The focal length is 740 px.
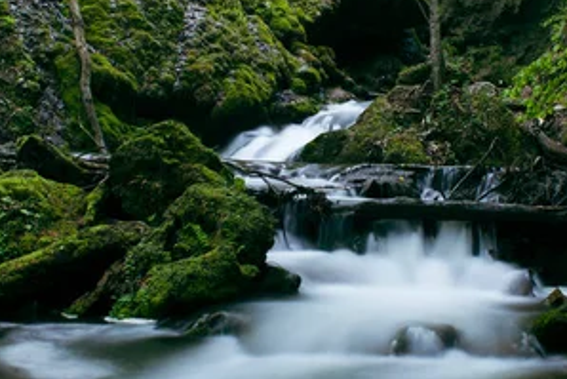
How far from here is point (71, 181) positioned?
10061 millimetres

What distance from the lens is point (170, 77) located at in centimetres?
1590

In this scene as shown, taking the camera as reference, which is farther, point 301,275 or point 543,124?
point 543,124

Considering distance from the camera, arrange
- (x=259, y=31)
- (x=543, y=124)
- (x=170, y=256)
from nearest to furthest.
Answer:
(x=170, y=256) < (x=543, y=124) < (x=259, y=31)

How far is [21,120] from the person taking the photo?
13965mm

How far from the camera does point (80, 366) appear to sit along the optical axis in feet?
19.9

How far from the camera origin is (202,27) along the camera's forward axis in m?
17.1

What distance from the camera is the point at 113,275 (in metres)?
7.85

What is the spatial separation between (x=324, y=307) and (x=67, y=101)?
8976mm

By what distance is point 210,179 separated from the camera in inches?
361

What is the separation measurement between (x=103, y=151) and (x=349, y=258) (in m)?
5.83

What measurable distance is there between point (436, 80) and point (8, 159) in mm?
8572

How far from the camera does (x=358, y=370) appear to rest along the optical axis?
6.07 metres

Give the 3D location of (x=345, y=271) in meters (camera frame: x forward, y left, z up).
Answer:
(9.17, -0.76, -1.00)

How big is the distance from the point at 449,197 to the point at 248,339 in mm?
5479

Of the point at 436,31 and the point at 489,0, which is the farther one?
the point at 489,0

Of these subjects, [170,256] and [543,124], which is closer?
[170,256]

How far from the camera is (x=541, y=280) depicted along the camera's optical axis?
904cm

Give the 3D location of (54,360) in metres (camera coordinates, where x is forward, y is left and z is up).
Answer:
(6.22, 1.89, -1.40)

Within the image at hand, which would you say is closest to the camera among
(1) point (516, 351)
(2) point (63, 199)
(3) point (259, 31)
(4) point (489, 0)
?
(1) point (516, 351)

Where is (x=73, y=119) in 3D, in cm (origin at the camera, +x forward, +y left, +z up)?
(1459, 413, 140)

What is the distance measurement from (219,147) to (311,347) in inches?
415

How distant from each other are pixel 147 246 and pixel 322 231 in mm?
2877
